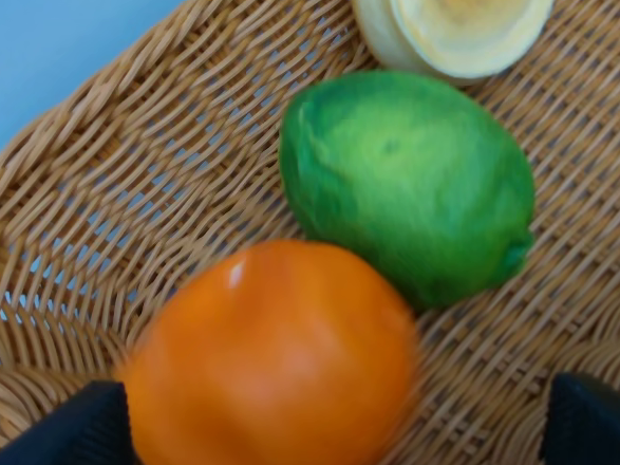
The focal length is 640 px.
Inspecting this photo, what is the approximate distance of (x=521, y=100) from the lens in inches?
10.27

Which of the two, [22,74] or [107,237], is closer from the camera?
[107,237]

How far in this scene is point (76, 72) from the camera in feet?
1.04

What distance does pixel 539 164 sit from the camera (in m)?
0.25

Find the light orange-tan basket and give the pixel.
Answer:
(104, 196)

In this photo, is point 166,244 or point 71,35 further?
point 71,35

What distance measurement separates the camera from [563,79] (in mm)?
261

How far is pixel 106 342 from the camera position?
0.24 metres

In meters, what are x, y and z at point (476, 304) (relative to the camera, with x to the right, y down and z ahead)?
(0.059, 0.026, 0.229)

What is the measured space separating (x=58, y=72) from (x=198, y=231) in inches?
5.05

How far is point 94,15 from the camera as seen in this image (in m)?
0.33

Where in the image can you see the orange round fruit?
(273, 366)

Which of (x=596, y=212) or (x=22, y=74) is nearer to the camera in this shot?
(x=596, y=212)

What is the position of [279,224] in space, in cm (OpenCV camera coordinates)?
(-1.2, -0.3, 25.3)

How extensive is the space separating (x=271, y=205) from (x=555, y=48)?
0.439 feet

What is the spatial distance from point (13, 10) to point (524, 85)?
10.28 inches

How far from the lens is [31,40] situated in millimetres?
331

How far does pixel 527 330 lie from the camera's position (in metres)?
0.22

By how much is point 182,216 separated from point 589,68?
174 millimetres
